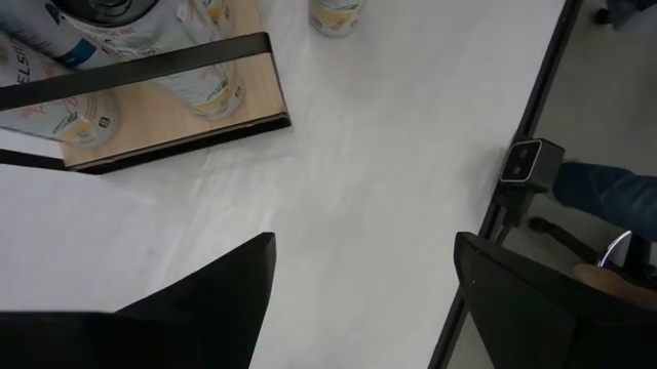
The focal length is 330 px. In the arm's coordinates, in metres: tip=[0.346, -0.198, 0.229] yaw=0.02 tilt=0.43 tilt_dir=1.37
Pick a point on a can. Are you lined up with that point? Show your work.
Can: at (76, 119)
Where the gripper would land: (318, 222)
Error right in the picture ≈ -0.187 m
Error up in the picture ≈ 0.080 m
Picture right, in the arm's axes = (cos(yaw), sin(yaw)) = (cos(0.02), sin(0.02)) = (1.000, 0.020)
Picture up, in the arm's axes = (-sin(yaw), cos(yaw)) = (-0.020, 1.000)
Move = error right × picture right + error up × picture up = -0.187 × (1.000, 0.020) + 0.080 × (-0.020, 1.000) = (-0.189, 0.076) m
New position = tip + move = (0.346, -0.198) + (-0.189, 0.076) = (0.157, -0.122) m
Distance to move = √((-0.189)² + 0.076²) = 0.204 m
Lined up (within 0.02 m)? 0.204 ≥ 0.02, so no
